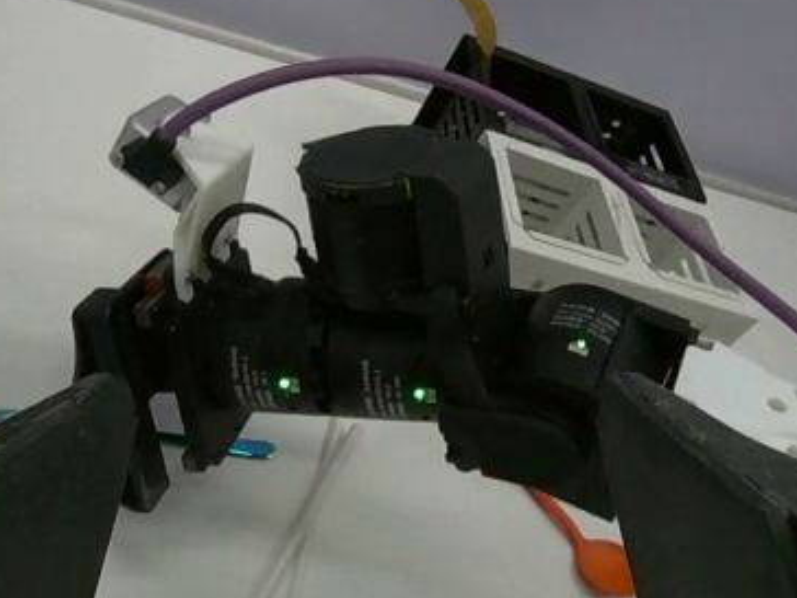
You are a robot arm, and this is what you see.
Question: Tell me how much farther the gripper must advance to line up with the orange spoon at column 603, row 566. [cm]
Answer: 11.7

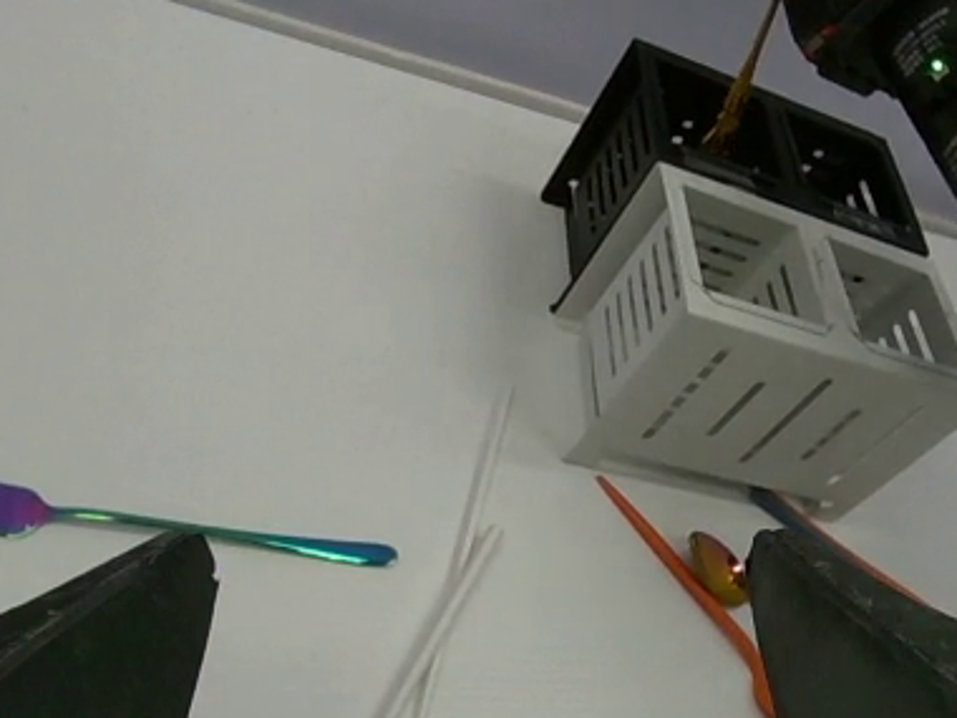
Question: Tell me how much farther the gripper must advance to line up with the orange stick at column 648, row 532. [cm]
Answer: 21.5

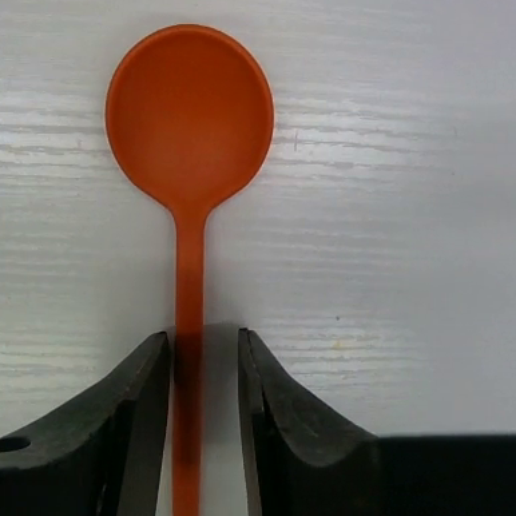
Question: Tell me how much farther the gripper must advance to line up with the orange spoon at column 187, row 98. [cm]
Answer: 3.6

